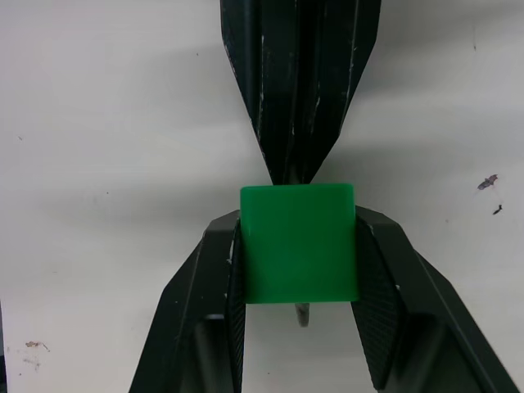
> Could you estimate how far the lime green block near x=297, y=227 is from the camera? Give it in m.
0.078 m
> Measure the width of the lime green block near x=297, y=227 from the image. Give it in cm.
2.7 cm
